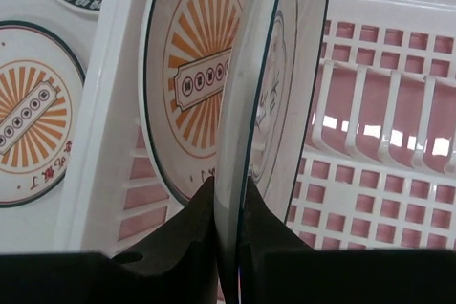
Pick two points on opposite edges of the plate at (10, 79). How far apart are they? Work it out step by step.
Physical size ~ 17.8 cm
Opposite edges: (10, 21), (10, 206)
Apparent size = 206 - 21 = 185 px
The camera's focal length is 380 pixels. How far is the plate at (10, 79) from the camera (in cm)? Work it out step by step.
Distance from the camera = focal length * physical size / apparent size = 380 * 17.8 / 185 = 36.6 cm
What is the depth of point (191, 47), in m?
0.211
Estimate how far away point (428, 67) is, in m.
0.305
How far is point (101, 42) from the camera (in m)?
0.202
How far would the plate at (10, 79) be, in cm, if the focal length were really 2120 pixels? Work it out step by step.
Distance from the camera = focal length * physical size / apparent size = 2120 * 17.8 / 185 = 204.0 cm
